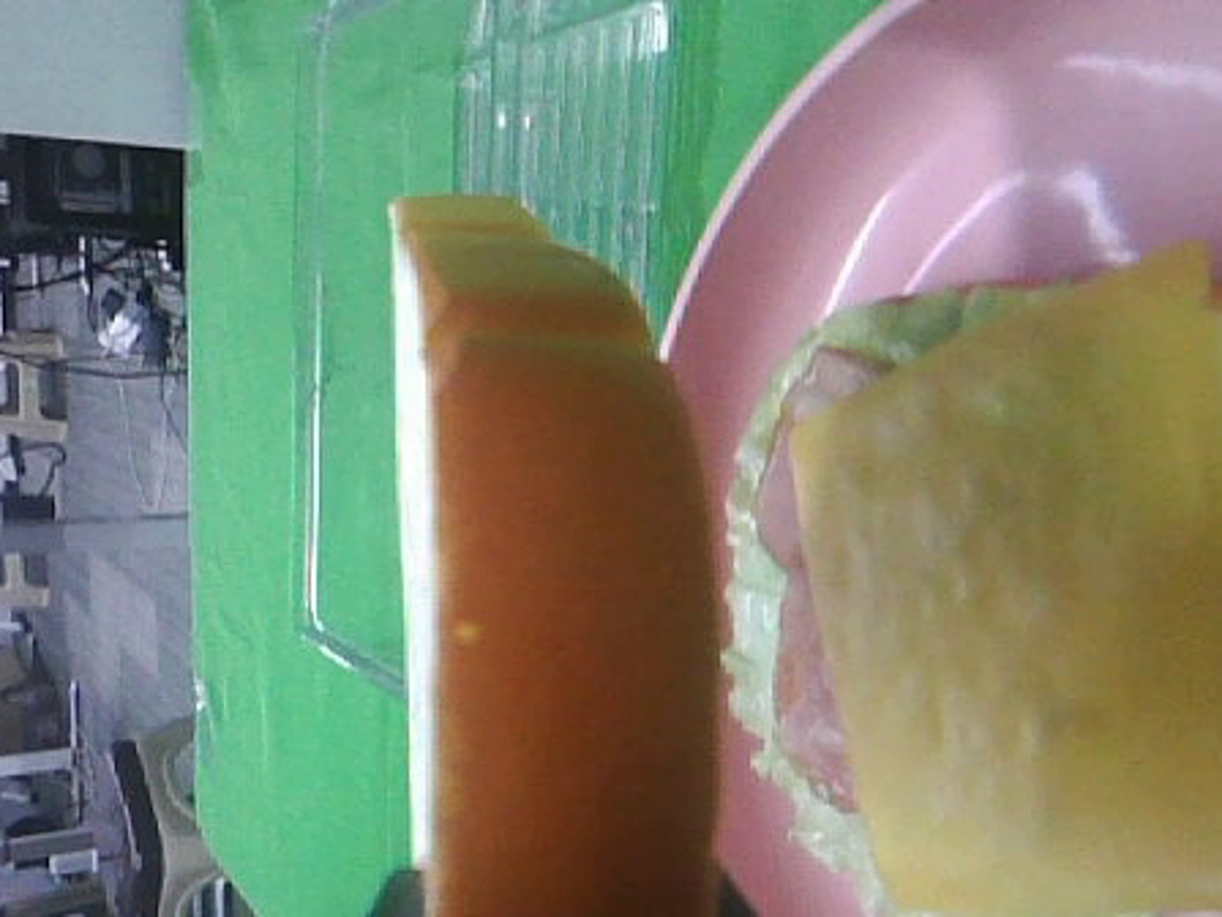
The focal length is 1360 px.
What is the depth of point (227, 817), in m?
0.714
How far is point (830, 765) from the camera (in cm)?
24.5
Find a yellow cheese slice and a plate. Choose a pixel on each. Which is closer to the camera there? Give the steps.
Yellow cheese slice: at (1048, 626), depth ≈ 19.0 cm
Plate: at (975, 137), depth ≈ 23.9 cm
Compare the depths: 19.0 < 23.9
Closer to the camera: yellow cheese slice
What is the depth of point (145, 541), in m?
2.118
